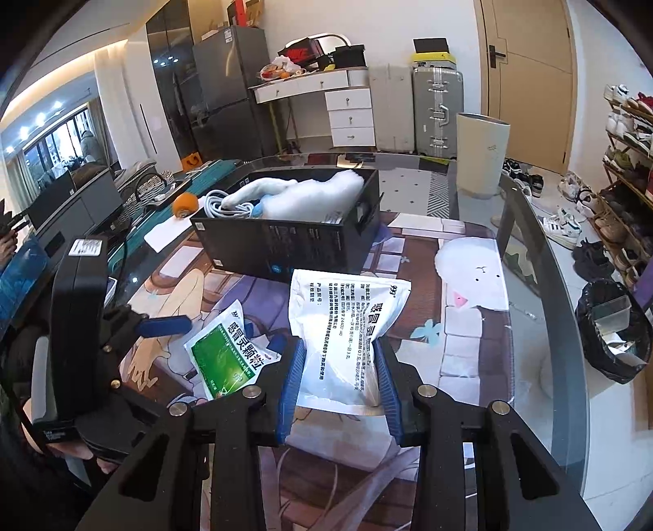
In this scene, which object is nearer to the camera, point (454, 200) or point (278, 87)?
point (454, 200)

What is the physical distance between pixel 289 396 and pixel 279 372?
11 millimetres

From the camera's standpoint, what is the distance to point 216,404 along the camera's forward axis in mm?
72

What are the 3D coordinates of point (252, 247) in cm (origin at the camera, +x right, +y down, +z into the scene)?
(-8.3, -3.4, 22.8)

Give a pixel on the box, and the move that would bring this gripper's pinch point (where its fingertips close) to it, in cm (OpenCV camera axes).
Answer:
(286, 241), offset (-4.5, -7.1, 7.6)

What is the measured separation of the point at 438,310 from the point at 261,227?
0.547 ft

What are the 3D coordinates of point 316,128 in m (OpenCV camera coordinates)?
(-0.218, -1.515, 2.117)

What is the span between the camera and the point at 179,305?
0.805 feet

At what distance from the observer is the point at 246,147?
2003 mm

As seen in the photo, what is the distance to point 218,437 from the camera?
54mm

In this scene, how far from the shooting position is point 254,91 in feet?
5.222

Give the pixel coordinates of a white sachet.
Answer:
(343, 327)

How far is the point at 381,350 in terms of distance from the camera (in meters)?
0.107

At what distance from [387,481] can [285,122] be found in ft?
8.827

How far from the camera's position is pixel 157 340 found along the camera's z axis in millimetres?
211

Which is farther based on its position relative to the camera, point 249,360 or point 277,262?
point 277,262

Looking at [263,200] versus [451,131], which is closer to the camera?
[263,200]

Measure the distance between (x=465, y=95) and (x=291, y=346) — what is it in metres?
2.347

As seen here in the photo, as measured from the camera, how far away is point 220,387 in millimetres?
165
